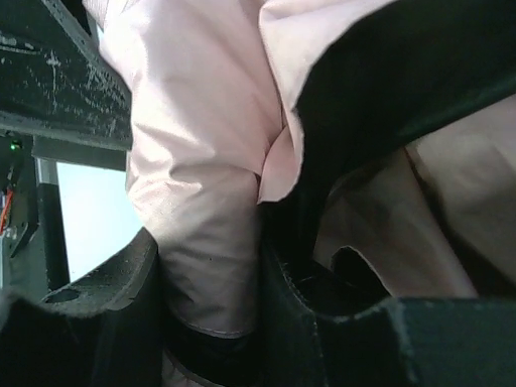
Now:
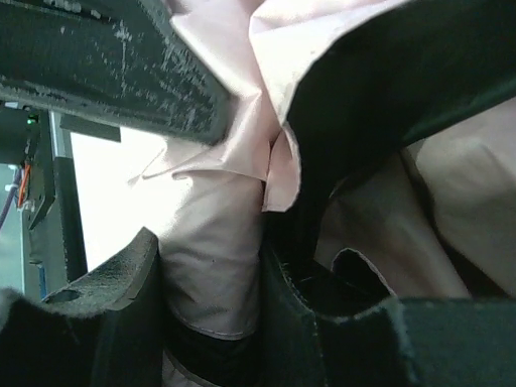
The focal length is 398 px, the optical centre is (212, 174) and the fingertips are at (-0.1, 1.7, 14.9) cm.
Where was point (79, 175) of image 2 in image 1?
[64, 203]
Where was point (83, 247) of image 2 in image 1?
[67, 275]
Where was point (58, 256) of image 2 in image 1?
[41, 285]
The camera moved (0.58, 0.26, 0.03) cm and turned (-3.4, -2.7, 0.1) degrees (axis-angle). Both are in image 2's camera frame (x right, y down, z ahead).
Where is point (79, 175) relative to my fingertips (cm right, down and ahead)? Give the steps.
In image 1: (64, 203)
Lens distortion: small
Corrected for the turn = (64, 203) rotated by (3.4, 2.7, -0.1) degrees = (85, 179)
Disparity in x = 85 - 79 = 6 px, too small to triangulate
Depth by eye ≈ 34.7 cm
Right of the camera ≈ -11.7 cm
Down from the camera ≈ 0.2 cm
Offset = (right, down, depth) - fingertips = (-11.7, 0.2, 34.7) - (-0.1, 1.7, 14.9) = (-11.6, -1.5, 19.8) cm
Between the fingers? no
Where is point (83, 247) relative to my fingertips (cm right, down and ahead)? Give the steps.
In image 1: (67, 275)
Lens distortion: small
Corrected for the turn = (67, 275) rotated by (3.4, 2.7, -0.1) degrees = (90, 249)
Disparity in x = 90 - 83 = 7 px, too small to triangulate
Depth by eye ≈ 34.8 cm
Right of the camera ≈ -11.4 cm
Down from the camera ≈ 6.5 cm
Offset = (right, down, depth) - fingertips = (-11.4, 6.5, 34.8) - (-0.1, 1.7, 14.9) = (-11.3, 4.8, 19.9) cm
Between the fingers? no
